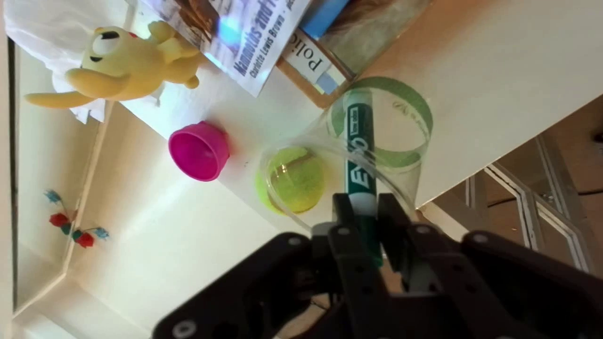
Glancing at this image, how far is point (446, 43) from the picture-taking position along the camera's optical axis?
0.735ft

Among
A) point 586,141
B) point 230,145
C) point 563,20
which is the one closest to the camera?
point 563,20

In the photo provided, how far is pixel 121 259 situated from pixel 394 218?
1.165m

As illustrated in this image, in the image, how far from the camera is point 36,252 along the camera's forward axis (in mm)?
1344

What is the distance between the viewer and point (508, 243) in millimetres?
119

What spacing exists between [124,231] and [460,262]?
1.058m

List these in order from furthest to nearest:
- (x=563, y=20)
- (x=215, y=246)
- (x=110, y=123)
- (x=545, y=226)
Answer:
(x=215, y=246), (x=110, y=123), (x=545, y=226), (x=563, y=20)

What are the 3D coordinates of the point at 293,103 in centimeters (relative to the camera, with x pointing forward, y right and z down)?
(29.4, -0.9, -5.8)

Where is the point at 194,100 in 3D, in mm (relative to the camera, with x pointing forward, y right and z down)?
(335, -106, -69)

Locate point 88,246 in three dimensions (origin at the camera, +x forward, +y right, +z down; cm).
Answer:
(108.6, -67.7, 23.2)

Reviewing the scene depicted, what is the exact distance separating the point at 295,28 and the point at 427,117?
0.119 m

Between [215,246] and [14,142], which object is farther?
[215,246]

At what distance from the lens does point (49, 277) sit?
54.02 inches

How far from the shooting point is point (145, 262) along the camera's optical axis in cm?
105.3

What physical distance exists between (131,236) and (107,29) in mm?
882

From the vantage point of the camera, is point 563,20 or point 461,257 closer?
point 461,257

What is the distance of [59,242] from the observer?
3.954 ft

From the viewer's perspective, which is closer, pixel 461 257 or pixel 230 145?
pixel 461 257

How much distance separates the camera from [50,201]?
1046 millimetres

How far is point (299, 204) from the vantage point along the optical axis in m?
0.290

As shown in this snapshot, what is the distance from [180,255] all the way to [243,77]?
81.9 cm

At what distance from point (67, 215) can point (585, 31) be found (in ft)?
4.111

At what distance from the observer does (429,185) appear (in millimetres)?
291
